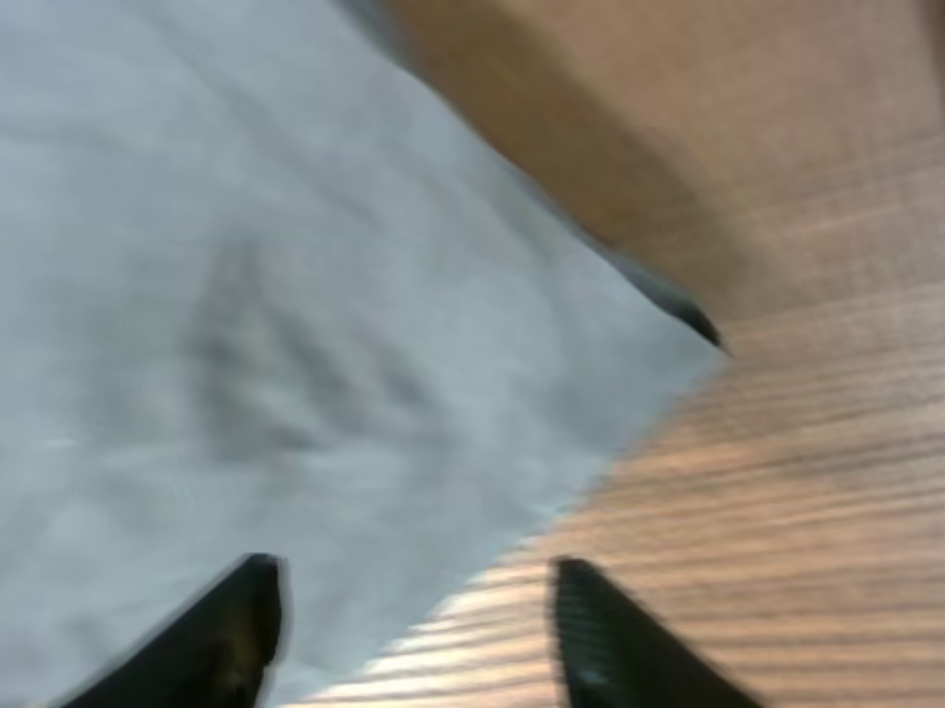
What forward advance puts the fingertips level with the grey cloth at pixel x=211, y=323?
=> In the gripper's forward direction, the gap from the tips to the grey cloth measures 83 mm.
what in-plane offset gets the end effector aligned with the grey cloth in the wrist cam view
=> For the TCP to aim directly at the grey cloth, the required in-plane correction is 54 mm to the left and 9 mm up.
